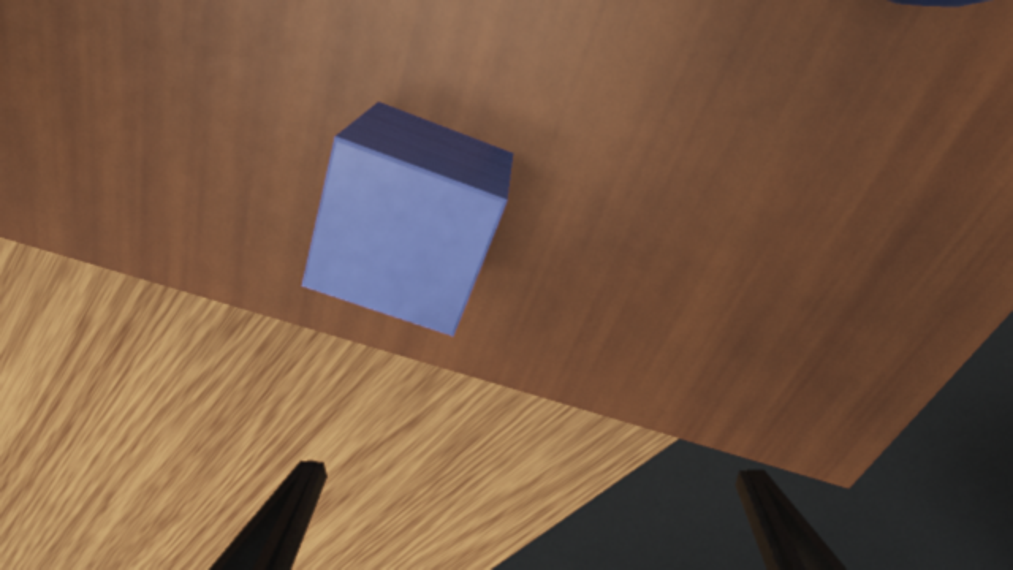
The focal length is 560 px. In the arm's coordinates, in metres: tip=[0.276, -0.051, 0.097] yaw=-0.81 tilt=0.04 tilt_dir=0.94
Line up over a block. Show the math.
Block: pixel (407, 217)
Going straight down, the gripper lands at: (531, 291)
Error right in the picture: about -0.028 m
Error up in the picture: about 0.042 m
Picture right, in the arm's axes = (cos(yaw), sin(yaw)) = (cos(-0.81), sin(-0.81)) = (0.689, -0.724)
Picture up, in the arm's axes = (-sin(yaw), cos(yaw)) = (0.724, 0.689)
Move = error right * picture right + error up * picture up = -0.028 * (0.689, -0.724) + 0.042 * (0.724, 0.689) = (0.011, 0.049) m
Target = tip + move = (0.276, -0.051) + (0.011, 0.049) = (0.287, -0.002) m
Distance to move = sqrt(0.011^2 + 0.049^2) = 0.050 m
Lined up before the move (within 0.02 m)? 0.050 >= 0.02, so no
